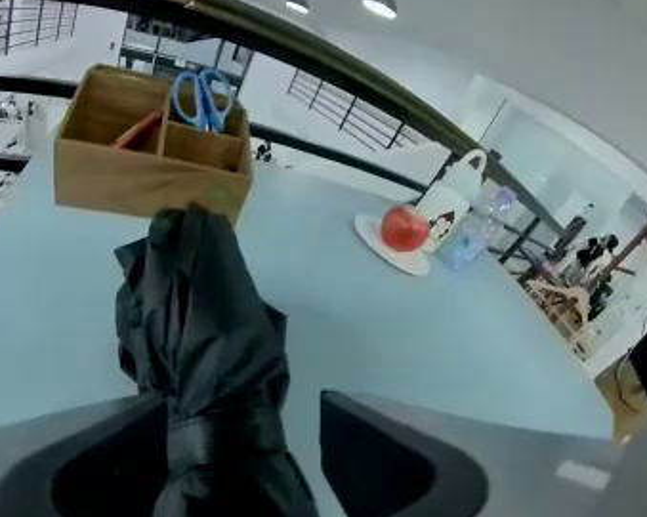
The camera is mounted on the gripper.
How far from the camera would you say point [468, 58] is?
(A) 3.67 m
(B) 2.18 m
(A) 3.67 m
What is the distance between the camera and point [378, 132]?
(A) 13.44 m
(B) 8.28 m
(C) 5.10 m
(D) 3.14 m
(C) 5.10 m
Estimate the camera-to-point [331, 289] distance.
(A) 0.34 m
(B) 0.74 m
(A) 0.34 m
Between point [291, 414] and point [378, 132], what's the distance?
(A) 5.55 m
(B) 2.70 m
(A) 5.55 m
